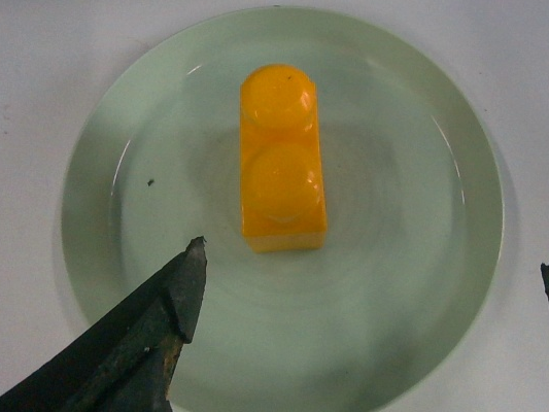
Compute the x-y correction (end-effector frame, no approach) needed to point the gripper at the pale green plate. You'd go 0.7 centimeters to the left and 7.5 centimeters down.
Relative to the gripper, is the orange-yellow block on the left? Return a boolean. True
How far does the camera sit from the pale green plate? Estimated at 17.6 centimeters.
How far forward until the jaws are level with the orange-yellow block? The orange-yellow block is 4.3 centimeters ahead.
